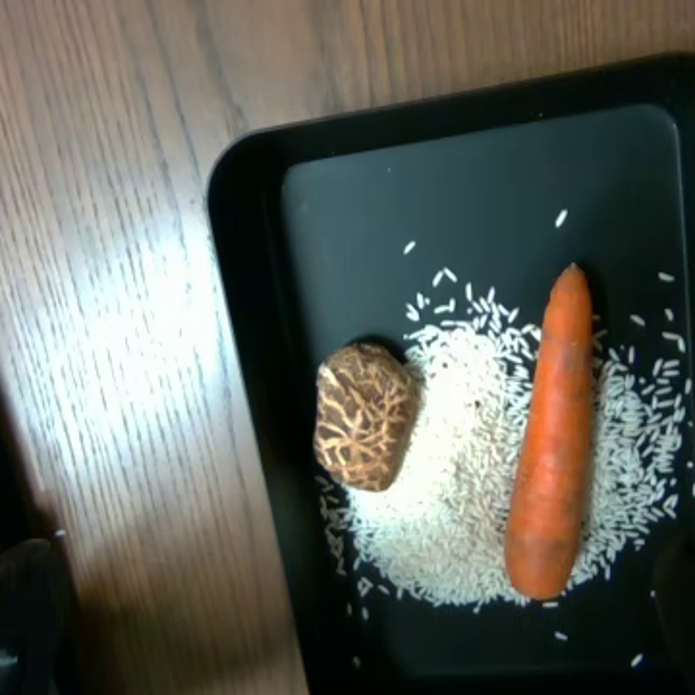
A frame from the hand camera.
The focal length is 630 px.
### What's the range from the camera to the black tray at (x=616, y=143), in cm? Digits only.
23.9

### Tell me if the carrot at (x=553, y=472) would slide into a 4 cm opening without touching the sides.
yes

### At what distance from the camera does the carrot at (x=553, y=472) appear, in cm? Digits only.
25.0

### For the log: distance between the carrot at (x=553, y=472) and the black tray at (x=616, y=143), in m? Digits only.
0.130

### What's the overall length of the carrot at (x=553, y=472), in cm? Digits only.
12.9

